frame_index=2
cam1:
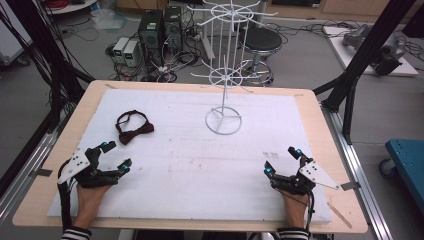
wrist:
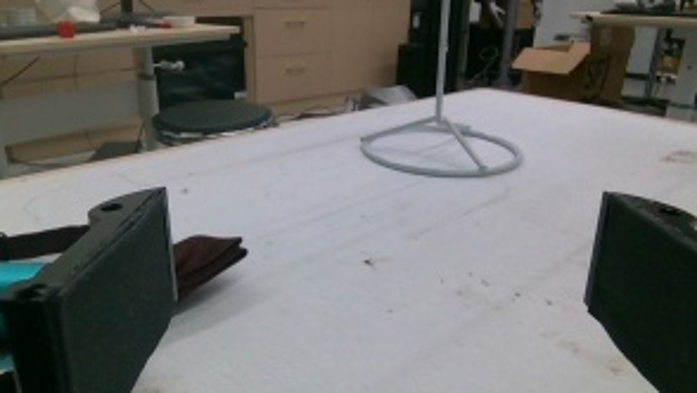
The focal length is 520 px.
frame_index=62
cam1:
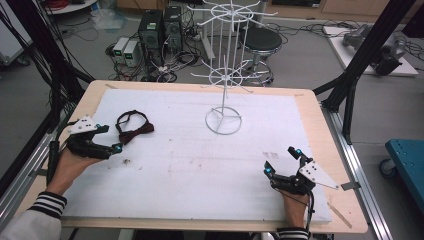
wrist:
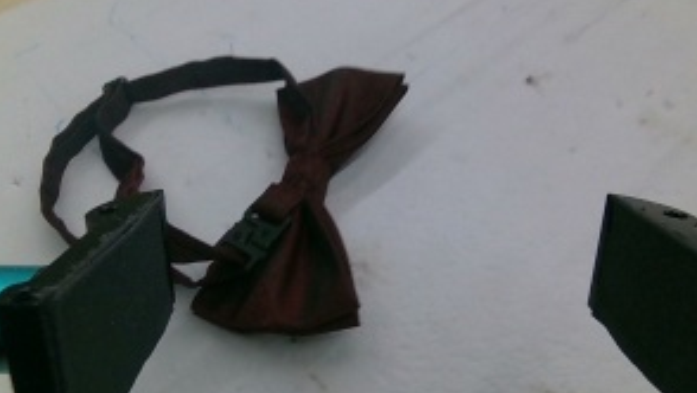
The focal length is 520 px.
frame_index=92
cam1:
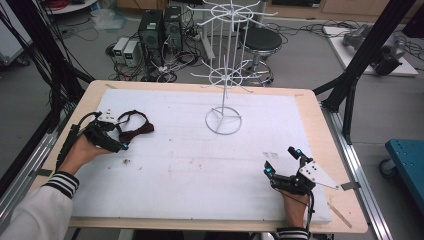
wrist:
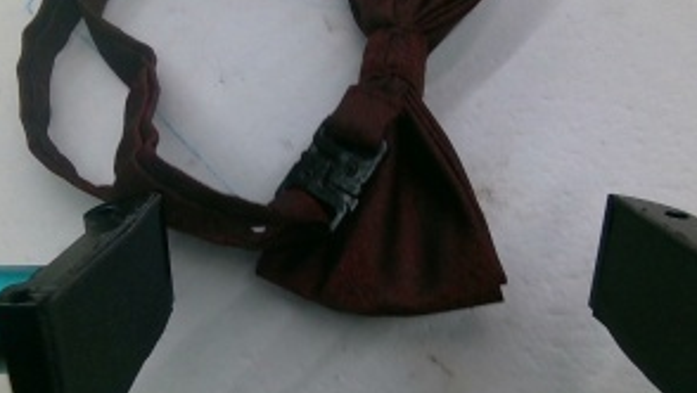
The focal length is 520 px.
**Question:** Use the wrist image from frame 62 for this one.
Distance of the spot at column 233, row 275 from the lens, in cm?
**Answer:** 16.6

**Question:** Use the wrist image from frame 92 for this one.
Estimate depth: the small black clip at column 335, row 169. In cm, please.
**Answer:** 11.6

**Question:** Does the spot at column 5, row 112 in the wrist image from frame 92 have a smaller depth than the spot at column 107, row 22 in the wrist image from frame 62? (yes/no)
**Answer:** yes

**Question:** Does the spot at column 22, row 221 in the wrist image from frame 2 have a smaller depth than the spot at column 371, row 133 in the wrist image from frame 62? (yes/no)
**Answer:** no

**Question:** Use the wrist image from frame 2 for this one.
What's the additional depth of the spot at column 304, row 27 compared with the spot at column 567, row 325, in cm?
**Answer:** 280.5

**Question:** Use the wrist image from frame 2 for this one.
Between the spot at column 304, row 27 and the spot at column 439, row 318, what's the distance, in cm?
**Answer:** 301.2

